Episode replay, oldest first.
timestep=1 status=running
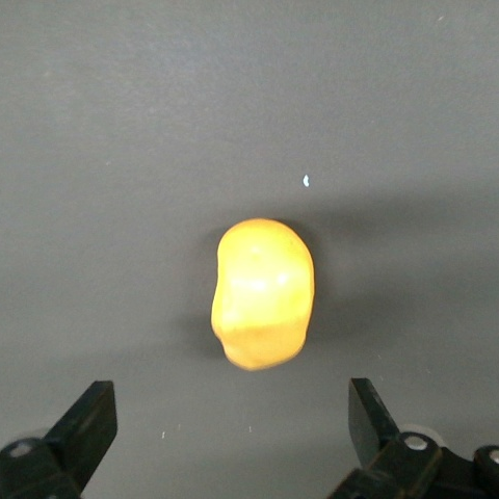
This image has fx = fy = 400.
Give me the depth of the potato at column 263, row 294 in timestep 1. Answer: around 0.226 metres
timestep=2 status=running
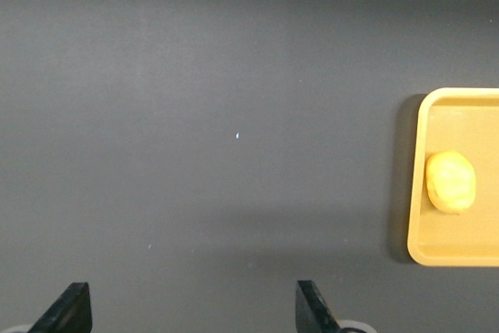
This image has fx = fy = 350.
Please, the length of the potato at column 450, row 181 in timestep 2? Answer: around 0.088 metres
